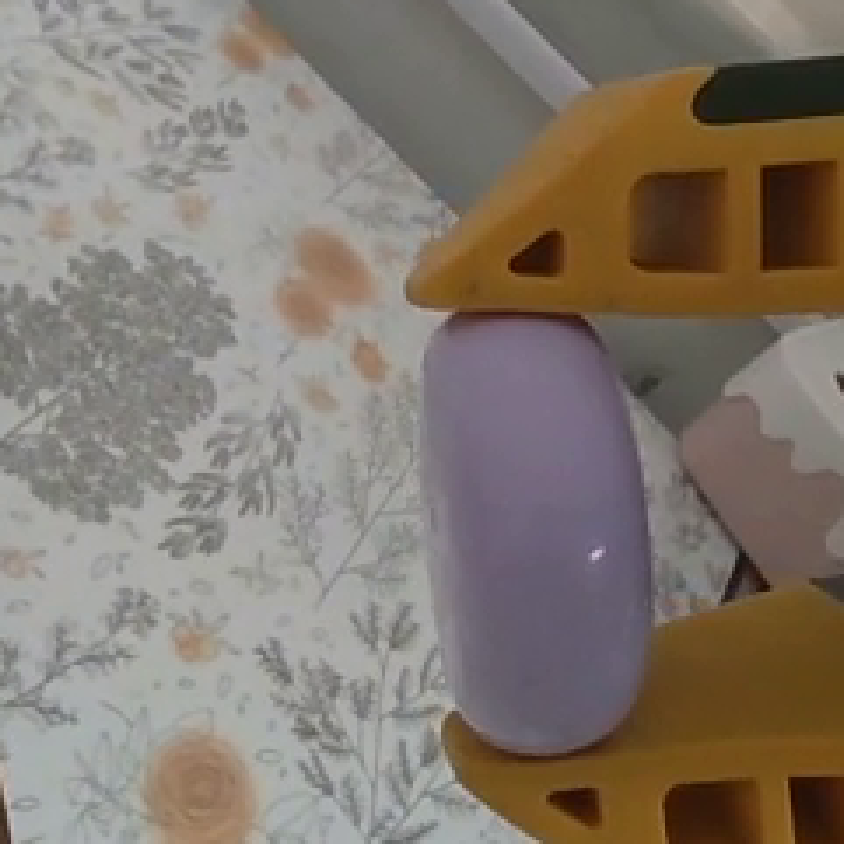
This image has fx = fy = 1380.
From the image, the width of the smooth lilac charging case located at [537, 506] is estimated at 0.021 m.
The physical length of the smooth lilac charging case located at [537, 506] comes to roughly 0.044 m.
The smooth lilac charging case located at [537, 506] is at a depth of 0.131 m.
